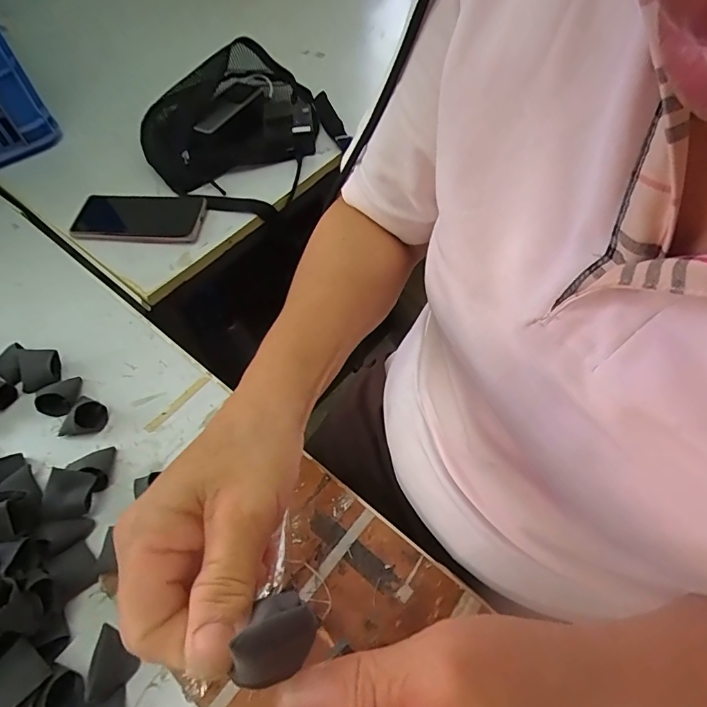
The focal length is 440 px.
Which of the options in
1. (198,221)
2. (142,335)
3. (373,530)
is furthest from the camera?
(198,221)

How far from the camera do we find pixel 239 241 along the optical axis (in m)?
0.58

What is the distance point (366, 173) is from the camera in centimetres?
30.3

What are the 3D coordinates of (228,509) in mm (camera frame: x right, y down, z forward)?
(-46, 57, 163)

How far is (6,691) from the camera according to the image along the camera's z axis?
290 millimetres

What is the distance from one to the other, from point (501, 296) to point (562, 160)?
0.07 m

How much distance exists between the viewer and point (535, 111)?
0.19m

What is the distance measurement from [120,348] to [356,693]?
442 mm

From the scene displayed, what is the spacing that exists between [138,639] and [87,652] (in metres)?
0.26

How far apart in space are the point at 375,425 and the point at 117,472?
0.25m

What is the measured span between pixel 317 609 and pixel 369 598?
40mm

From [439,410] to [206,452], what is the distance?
199 millimetres

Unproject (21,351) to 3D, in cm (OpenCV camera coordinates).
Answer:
(-33.5, -0.2, 44.8)

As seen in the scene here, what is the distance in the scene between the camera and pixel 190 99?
2.194 feet

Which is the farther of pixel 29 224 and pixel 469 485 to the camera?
pixel 29 224

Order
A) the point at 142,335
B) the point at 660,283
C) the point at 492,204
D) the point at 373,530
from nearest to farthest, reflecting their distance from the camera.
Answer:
the point at 660,283, the point at 492,204, the point at 373,530, the point at 142,335

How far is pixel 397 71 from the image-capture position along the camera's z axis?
248mm

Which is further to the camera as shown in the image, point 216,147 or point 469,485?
point 216,147

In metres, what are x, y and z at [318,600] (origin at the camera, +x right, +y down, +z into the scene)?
(-0.027, 0.188, 0.338)

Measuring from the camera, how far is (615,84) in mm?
163

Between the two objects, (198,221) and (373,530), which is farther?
(198,221)

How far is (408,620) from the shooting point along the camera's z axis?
33.1 cm

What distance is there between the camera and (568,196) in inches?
7.57
